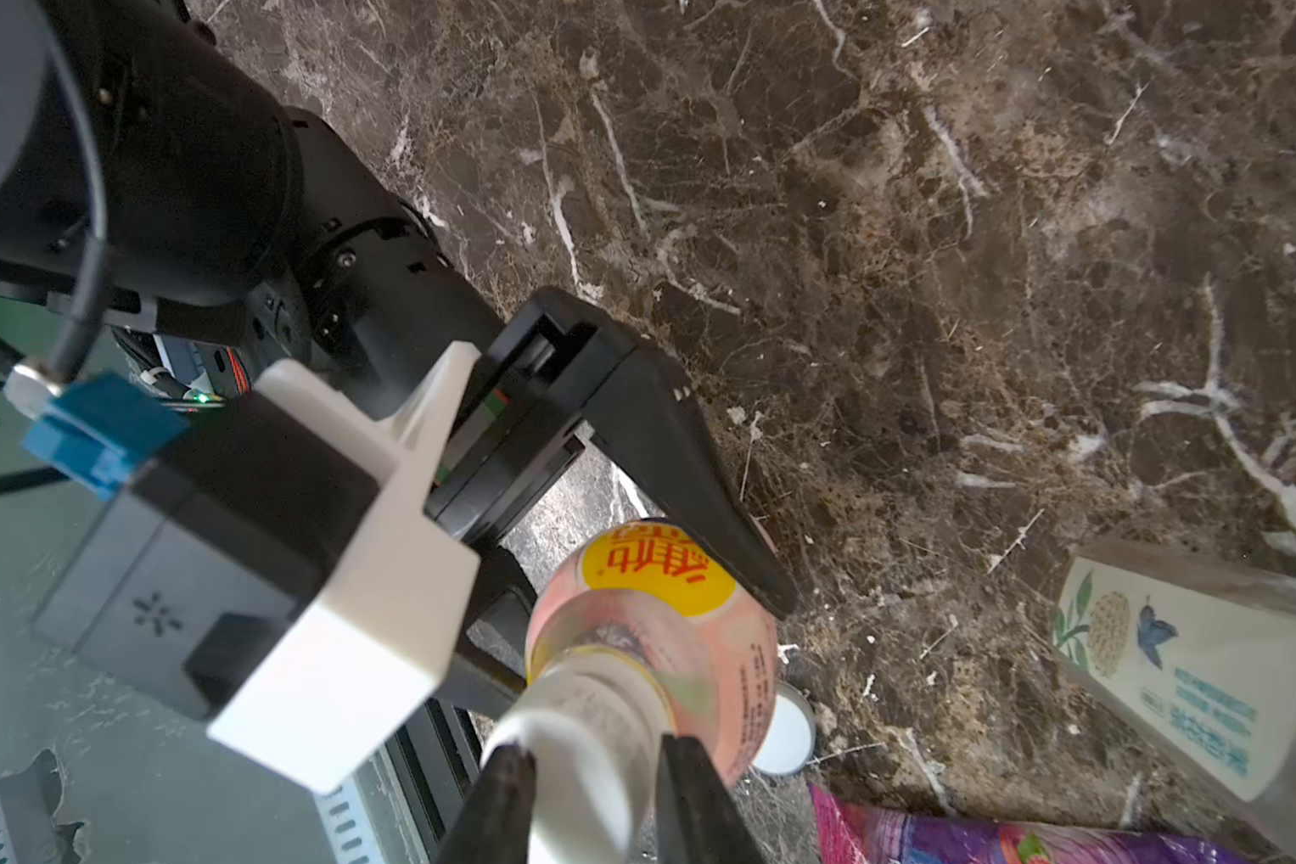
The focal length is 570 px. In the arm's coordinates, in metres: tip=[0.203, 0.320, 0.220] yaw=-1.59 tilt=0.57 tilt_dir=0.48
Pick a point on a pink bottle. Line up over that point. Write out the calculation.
Pink bottle: at (648, 640)
Spot straight below the gripper: (603, 766)
Gap right in the picture ≈ -0.001 m
Gap up in the picture ≈ 0.010 m
Picture right, in the arm's axes = (cos(yaw), sin(yaw)) = (cos(-1.59), sin(-1.59)) = (-0.019, -1.000)
Picture up, in the arm's axes = (-sin(yaw), cos(yaw)) = (1.000, -0.019)
Move = gap right * picture right + gap up * picture up = -0.001 * (-0.019, -1.000) + 0.010 * (1.000, -0.019) = (0.010, 0.001) m
Target = tip + move = (0.203, 0.320) + (0.010, 0.001) = (0.213, 0.321) m
Length of the move = sqrt(0.010^2 + 0.001^2) = 0.010 m
Lined up before the move (within 0.02 m)? 0.010 < 0.02, so yes
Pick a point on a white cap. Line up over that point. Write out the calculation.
White cap: at (789, 742)
Spot straight below the gripper: (603, 766)
Gap right in the picture ≈ 0.033 m
Gap up in the picture ≈ -0.077 m, ignoring height (the point only appears above the landing spot because of the viewpoint)
Picture right, in the arm's axes = (cos(yaw), sin(yaw)) = (cos(-1.59), sin(-1.59)) = (-0.019, -1.000)
Picture up, in the arm's axes = (-sin(yaw), cos(yaw)) = (1.000, -0.019)
Move = gap right * picture right + gap up * picture up = 0.033 * (-0.019, -1.000) + (-0.077) * (1.000, -0.019) = (-0.078, -0.032) m
Target = tip + move = (0.203, 0.320) + (-0.078, -0.032) = (0.125, 0.288) m
Length of the move = sqrt((-0.078)^2 + (-0.032)^2) = 0.084 m
Lined up before the move (within 0.02 m)? 0.084 >= 0.02, so no
